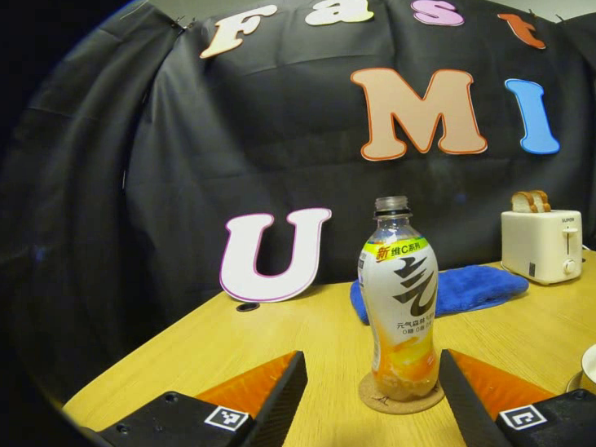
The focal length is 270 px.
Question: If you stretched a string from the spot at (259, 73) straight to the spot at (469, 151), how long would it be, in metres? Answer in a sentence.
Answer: The 3D distance between the spot at (259, 73) and the spot at (469, 151) comes to 0.753m.

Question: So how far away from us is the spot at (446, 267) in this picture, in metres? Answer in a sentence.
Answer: Looking through the camera, the spot at (446, 267) is about 0.656m away.

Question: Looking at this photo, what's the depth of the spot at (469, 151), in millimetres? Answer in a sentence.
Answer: The z-distance from the camera to the spot at (469, 151) is 617mm.

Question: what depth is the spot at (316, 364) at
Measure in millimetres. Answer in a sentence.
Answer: The estimated depth of the spot at (316, 364) from the camera is 293mm.

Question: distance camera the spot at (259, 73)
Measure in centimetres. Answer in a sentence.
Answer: The distance from the camera to the spot at (259, 73) is 77.1cm.

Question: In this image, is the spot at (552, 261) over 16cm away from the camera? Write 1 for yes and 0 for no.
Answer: 1

